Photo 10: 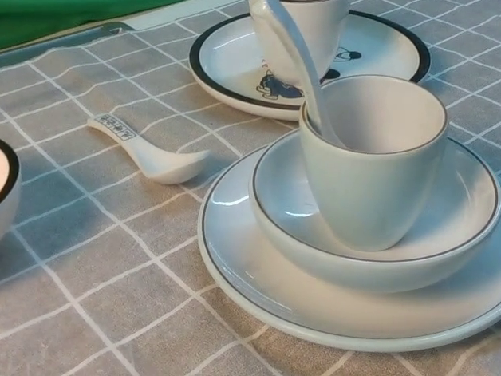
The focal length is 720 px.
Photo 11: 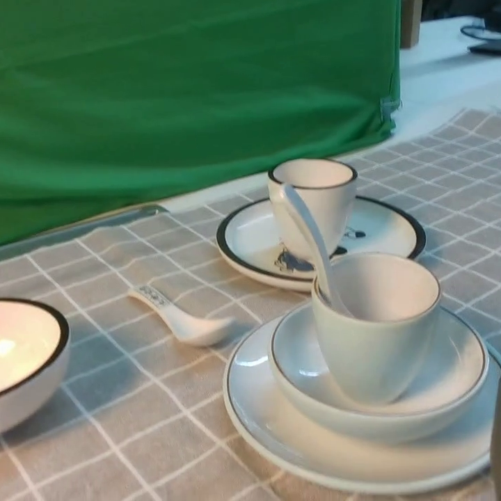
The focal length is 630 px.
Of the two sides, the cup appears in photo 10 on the right.
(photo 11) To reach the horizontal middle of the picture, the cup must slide left.
